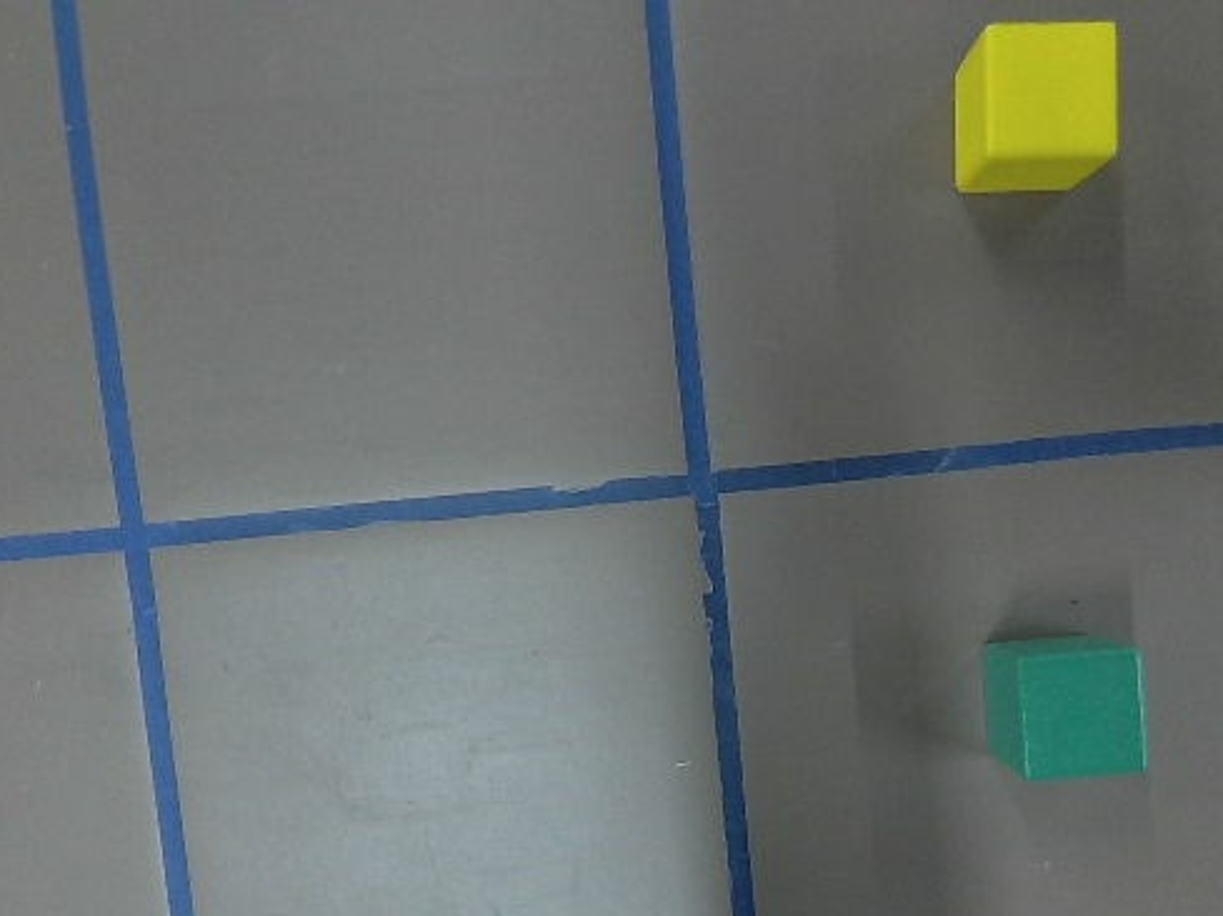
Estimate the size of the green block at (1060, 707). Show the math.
Actual size: about 6.0 cm
Edges: (989, 712), (1144, 702)
Size in pixels = sqrt((1144 - 989)^2 + (712 - 702)^2) = 155 px
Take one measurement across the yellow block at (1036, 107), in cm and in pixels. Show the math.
Actual size: about 5.9 cm
Edges: (956, 107), (1116, 107)
Size in pixels = 1116 - 956 = 160 px
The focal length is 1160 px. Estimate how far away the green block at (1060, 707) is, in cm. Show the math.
Distance from the camera = focal length * actual size / size in pixels = 1160 * 6.0 / 155 = 44.9 cm
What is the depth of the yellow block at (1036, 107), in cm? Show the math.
Distance from the camera = focal length * actual size / size in pixels = 1160 * 5.9 / 160 = 42.8 cm
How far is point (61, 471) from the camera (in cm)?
47.9
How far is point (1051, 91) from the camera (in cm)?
42.8
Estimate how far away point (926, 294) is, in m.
0.483
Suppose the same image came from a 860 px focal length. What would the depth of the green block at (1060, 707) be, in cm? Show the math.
Distance from the camera = focal length * actual size / size in pixels = 860 * 6.0 / 155 = 33.3 cm
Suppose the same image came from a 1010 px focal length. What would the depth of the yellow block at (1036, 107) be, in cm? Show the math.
Distance from the camera = focal length * actual size / size in pixels = 1010 * 5.9 / 160 = 37.2 cm
